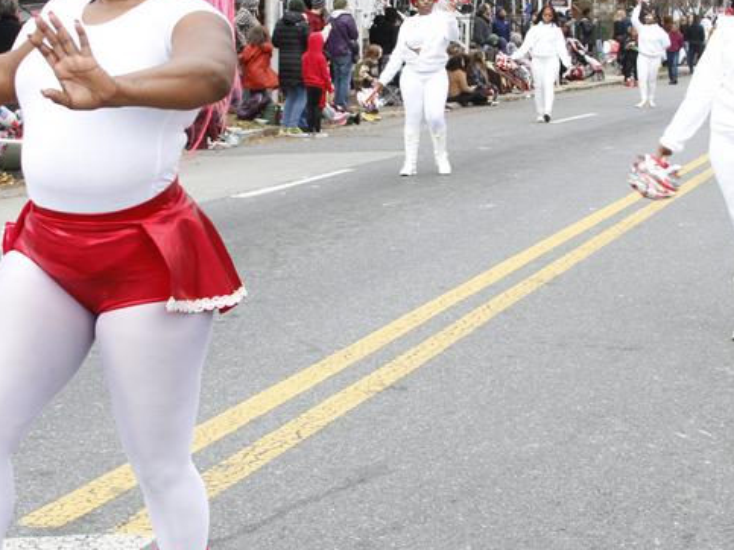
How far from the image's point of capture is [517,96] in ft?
110

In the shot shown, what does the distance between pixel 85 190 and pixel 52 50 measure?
43 cm

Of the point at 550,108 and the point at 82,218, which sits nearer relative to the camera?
the point at 82,218

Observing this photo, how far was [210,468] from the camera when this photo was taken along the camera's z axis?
590 cm

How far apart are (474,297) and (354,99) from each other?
728 inches

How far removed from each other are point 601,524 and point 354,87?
23.6 m

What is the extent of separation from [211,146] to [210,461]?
14.5 metres

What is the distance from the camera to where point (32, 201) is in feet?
12.8

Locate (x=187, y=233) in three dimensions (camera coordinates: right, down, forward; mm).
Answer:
(-402, -94, 3856)

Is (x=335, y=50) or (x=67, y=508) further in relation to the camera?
(x=335, y=50)

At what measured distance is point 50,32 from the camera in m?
3.45

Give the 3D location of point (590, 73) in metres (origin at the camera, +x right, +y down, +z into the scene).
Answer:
(5.74, -5.17, 44.05)

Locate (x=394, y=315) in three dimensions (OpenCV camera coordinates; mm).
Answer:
(141, 207, 8903)

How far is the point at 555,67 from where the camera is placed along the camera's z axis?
25.9m

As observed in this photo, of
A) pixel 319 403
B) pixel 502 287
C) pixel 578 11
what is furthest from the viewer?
pixel 578 11

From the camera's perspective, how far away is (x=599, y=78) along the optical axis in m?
44.9

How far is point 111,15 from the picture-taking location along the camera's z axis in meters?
3.85

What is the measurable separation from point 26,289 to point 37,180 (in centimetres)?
24

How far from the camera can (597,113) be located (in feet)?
93.4

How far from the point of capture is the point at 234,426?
6490 mm

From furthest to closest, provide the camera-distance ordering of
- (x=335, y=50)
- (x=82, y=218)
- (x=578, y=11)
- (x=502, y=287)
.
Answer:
(x=578, y=11), (x=335, y=50), (x=502, y=287), (x=82, y=218)

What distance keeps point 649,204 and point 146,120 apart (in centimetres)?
1063
